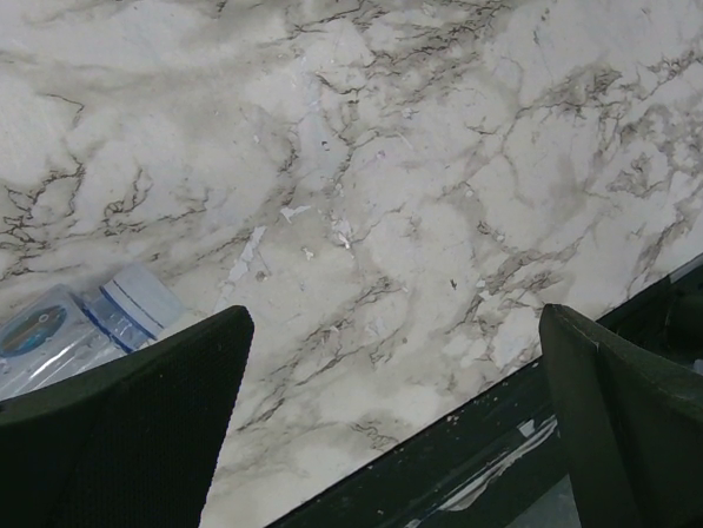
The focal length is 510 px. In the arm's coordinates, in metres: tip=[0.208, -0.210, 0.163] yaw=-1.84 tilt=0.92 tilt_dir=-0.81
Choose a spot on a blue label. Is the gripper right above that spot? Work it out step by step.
Blue label: pixel (41, 324)
Where the gripper would land: (240, 255)
Error right in the picture ≈ -0.089 m
Error up in the picture ≈ -0.018 m
Picture right, in the arm's axes = (cos(yaw), sin(yaw)) = (cos(-1.84), sin(-1.84)) = (-0.266, -0.964)
Picture up, in the arm's axes = (-sin(yaw), cos(yaw)) = (0.964, -0.266)
Move = error right × picture right + error up × picture up = -0.089 × (-0.266, -0.964) + (-0.018) × (0.964, -0.266) = (0.006, 0.091) m
Target = tip + move = (0.208, -0.210) + (0.006, 0.091) = (0.214, -0.119) m
Length of the move = √(0.006² + 0.091²) = 0.091 m
Lined up (within 0.02 m)? 0.091 ≥ 0.02, so no
